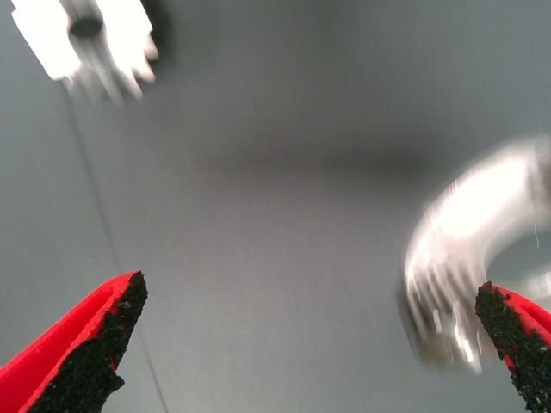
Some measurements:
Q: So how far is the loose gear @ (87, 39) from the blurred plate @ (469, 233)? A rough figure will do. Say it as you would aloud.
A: Twenty centimetres.
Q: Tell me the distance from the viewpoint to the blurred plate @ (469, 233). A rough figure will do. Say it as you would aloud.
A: Eighteen centimetres.
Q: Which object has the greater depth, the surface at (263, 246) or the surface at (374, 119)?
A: The surface at (263, 246).
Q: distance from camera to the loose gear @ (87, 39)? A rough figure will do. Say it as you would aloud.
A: Thirteen centimetres.
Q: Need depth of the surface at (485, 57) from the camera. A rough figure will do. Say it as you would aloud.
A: Fourteen centimetres.
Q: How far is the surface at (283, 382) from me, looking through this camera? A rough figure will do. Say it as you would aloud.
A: Twenty-seven centimetres.
